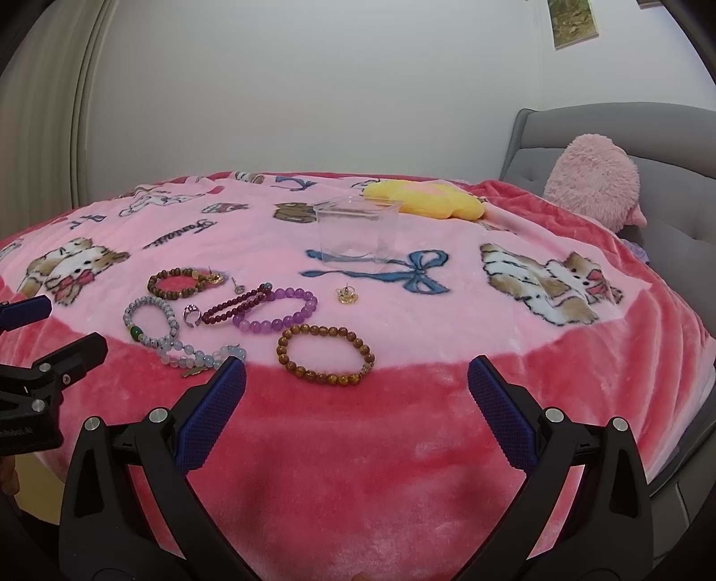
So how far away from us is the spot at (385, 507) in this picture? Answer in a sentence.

Along the camera's viewing axis, the spot at (385, 507) is 105 mm out.

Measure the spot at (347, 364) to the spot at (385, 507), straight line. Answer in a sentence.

Going straight from the spot at (347, 364) to the spot at (385, 507) covers 109 mm.

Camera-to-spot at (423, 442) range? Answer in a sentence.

In camera coordinates, the spot at (423, 442) has a depth of 141 mm.

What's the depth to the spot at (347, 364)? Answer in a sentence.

The estimated depth of the spot at (347, 364) from the camera is 197 mm.

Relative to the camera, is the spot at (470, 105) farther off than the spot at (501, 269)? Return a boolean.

True

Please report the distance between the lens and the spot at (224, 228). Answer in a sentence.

The spot at (224, 228) appears at a camera distance of 433 mm.

